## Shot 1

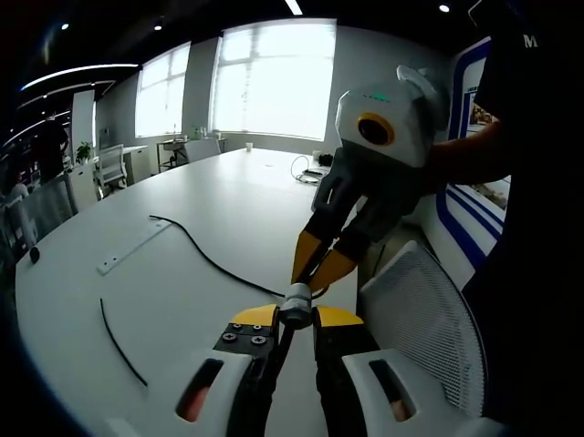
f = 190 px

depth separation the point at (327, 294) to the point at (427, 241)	1.65 metres.
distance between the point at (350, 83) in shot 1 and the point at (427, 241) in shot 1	2.16 metres.
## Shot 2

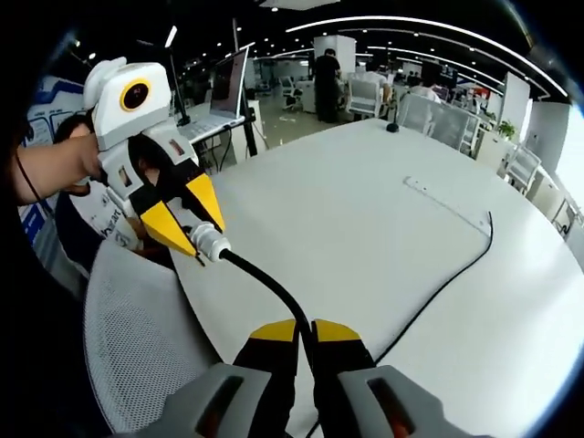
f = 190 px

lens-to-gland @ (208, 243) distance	0.12 metres.
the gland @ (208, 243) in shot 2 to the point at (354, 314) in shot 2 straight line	0.23 metres.
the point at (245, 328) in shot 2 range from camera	0.25 metres.
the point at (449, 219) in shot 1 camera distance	1.56 metres.
